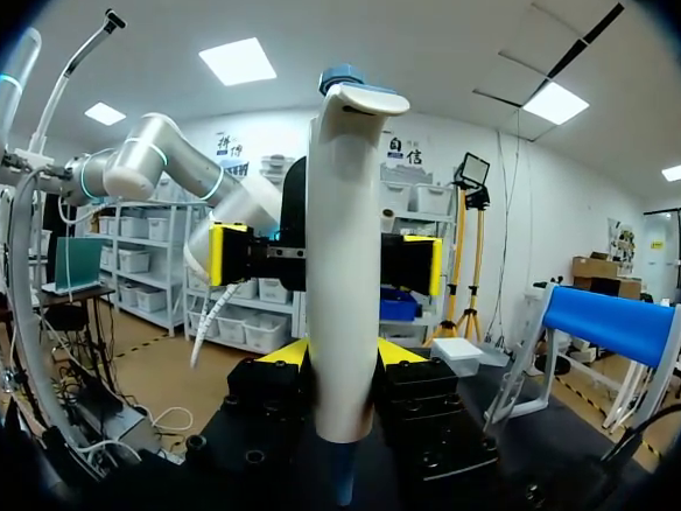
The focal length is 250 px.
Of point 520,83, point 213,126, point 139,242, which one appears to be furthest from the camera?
point 213,126

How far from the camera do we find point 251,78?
5.952 ft

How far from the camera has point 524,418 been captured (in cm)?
29.8

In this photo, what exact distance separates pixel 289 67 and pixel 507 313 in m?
3.373

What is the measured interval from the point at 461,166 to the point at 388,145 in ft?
3.355

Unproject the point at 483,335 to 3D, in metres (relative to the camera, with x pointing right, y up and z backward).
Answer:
(1.563, -0.886, -2.272)

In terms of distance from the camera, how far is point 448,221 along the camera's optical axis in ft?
5.884

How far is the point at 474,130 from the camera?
226.3 centimetres

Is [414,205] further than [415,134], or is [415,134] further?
[415,134]

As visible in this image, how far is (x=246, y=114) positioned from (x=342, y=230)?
3.164 meters

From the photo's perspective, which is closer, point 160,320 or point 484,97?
point 484,97

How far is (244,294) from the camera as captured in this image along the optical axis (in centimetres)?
202.6

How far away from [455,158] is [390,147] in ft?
2.382

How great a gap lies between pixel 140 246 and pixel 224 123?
2007 millimetres

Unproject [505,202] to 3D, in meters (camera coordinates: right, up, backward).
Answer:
(1.828, 0.582, -2.238)

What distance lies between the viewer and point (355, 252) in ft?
0.241

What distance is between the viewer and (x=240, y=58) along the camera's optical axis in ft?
4.871

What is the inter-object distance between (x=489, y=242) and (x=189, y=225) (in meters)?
3.024

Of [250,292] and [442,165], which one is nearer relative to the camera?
[250,292]

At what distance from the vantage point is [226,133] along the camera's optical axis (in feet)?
8.230

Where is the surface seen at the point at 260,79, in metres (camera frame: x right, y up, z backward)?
(-0.794, 1.715, -1.870)

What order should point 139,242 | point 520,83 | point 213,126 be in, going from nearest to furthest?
point 520,83 → point 139,242 → point 213,126

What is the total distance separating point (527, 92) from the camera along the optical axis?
1.389 m
